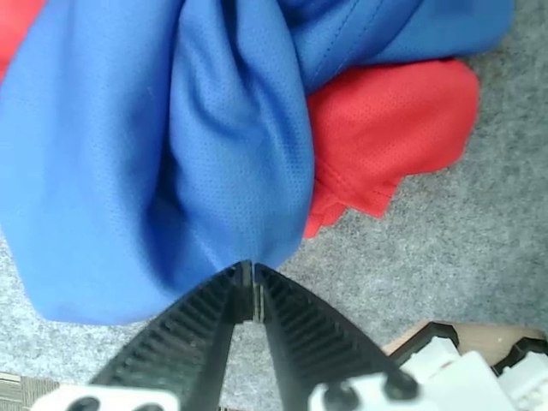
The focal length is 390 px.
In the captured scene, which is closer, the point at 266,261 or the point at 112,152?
the point at 112,152

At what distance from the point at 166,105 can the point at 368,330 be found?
0.163m

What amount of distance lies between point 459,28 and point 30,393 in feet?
4.788

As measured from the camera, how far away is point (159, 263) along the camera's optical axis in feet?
0.396

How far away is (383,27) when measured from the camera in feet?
0.411

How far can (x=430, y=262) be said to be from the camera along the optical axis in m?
0.200

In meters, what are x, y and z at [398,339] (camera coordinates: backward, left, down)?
(-0.219, -0.071, 0.075)

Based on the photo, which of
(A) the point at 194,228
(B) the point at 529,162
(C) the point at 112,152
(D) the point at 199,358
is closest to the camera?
(D) the point at 199,358

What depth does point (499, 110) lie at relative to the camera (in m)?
0.174

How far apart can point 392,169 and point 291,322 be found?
7.3 centimetres

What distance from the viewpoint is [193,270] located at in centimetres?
13.0

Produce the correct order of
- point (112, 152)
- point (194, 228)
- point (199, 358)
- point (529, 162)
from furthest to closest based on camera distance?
point (529, 162)
point (194, 228)
point (112, 152)
point (199, 358)

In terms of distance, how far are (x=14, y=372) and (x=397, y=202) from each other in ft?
0.800

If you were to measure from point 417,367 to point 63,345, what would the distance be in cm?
20.4

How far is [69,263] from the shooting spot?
132 millimetres

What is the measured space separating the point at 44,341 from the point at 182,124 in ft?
0.605

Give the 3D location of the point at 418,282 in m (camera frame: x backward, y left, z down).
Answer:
(-0.203, -0.077, 0.040)

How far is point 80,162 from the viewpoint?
0.111 meters

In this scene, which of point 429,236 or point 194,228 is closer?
point 194,228

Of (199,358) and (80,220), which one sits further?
(80,220)

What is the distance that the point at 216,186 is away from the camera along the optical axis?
12.2cm

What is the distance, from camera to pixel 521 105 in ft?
0.567

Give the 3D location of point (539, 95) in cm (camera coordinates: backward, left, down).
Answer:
(-17.1, -11.8, -4.9)
